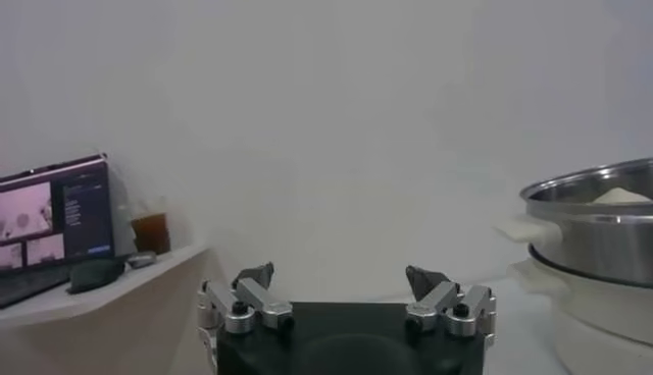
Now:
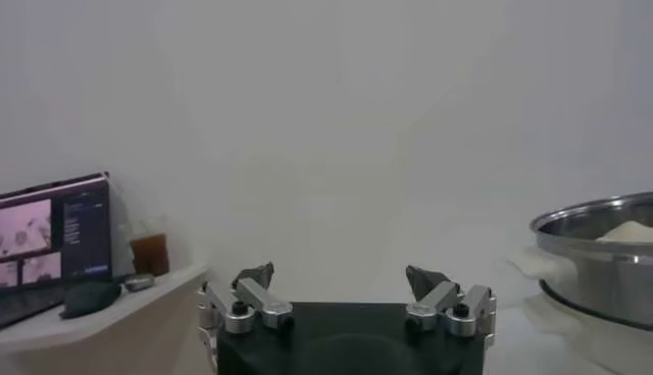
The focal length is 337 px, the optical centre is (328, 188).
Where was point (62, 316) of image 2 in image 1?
[69, 292]
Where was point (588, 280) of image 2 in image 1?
[573, 242]
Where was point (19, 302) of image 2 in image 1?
[25, 281]
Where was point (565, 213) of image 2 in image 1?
[555, 183]
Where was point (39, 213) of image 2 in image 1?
[39, 196]
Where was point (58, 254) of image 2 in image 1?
[61, 235]
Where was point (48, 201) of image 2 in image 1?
[47, 184]
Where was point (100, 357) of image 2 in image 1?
[107, 334]
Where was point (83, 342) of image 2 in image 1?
[89, 321]
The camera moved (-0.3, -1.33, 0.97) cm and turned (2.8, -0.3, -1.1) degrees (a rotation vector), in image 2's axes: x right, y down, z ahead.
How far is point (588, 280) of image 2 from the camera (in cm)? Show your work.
In image 1: (573, 242)
Lens distortion: small
Without the rotation = (573, 242) rotated by (-2.8, 0.3, 1.1) degrees = (577, 264)
Parallax in y = 264 - 280 = -16 px
Pixels from centre = 264 - 188 = 76 px
Depth = (focal length * move down - pixels from centre * move ahead) / parallax = (337 * (-1.33) - 76 * 0.97) / (-16) = (-448.21 - 73.72) / (-16) = -521.93 / (-16) = 32.6 cm
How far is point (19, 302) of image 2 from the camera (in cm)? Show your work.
In image 1: (25, 281)
Lens distortion: small
Without the rotation = (25, 281) rotated by (-2.8, 0.3, 1.1) degrees = (22, 293)
Parallax in y = 293 - 302 = -9 px, too small to triangulate
Depth by eye ~ 63.2 cm
